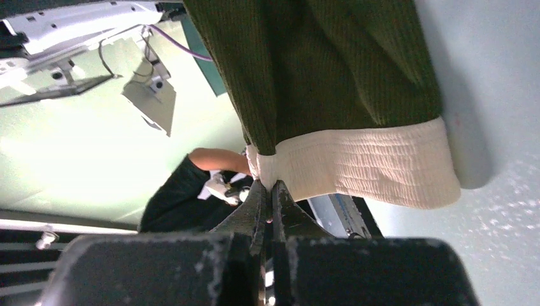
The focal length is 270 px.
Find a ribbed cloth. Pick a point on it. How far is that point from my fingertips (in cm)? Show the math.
Where the fingertips would meet: pixel (271, 185), depth: about 14.9 cm
Ribbed cloth: pixel (323, 63), depth: about 13.4 cm
Ahead = object depth - fingertip depth = 13.4 - 14.9 = -1.5 cm
Right of the fingertips: about 2.6 cm
Down from the fingertips: about -6.2 cm
Total distance = sqrt(ahead^2 + right^2 + down^2) = sqrt((-1.5)^2 + 2.6^2 + (-6.2)^2) = 6.9 cm
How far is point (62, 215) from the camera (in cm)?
214.4
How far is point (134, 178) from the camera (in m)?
2.004
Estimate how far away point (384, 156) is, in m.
0.123
